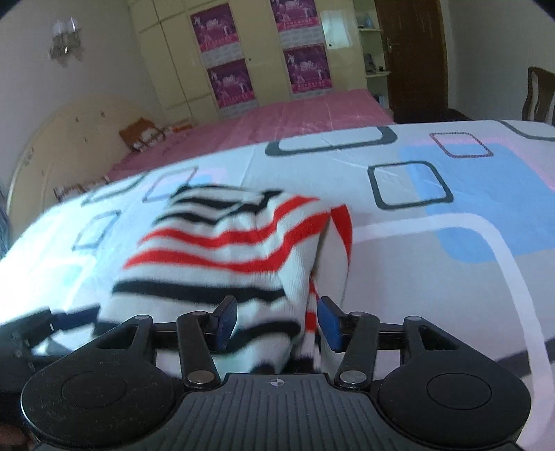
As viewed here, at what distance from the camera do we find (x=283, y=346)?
15.0 centimetres

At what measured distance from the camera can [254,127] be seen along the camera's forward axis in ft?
4.50

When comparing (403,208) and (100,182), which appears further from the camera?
(100,182)

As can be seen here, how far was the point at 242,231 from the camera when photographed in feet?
0.79

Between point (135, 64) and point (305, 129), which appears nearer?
point (305, 129)

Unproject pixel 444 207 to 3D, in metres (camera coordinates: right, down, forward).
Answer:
(0.197, -0.039, 0.259)

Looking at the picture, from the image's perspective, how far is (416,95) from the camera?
7.731 feet

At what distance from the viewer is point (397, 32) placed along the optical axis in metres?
1.88

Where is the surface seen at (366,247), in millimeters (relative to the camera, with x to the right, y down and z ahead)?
(88, 7, 248)

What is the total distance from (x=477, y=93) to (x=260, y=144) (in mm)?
2807

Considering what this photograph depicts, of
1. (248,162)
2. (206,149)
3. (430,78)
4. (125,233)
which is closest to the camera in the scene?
(125,233)

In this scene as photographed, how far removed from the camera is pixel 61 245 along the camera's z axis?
433mm

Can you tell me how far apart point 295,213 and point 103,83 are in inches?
84.33

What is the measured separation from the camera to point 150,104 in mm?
1990

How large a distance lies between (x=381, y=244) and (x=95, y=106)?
6.614 ft

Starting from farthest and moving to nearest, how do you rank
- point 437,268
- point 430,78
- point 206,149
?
point 430,78, point 206,149, point 437,268

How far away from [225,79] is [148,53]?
34.52 inches

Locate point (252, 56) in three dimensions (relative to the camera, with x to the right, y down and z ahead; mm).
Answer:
(-229, -1667, 1905)

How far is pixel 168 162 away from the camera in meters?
1.44

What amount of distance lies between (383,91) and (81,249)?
115.81 inches

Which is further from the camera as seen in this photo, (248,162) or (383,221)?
(248,162)

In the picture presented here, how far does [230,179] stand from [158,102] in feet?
7.86

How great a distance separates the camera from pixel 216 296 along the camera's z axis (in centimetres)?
18.8
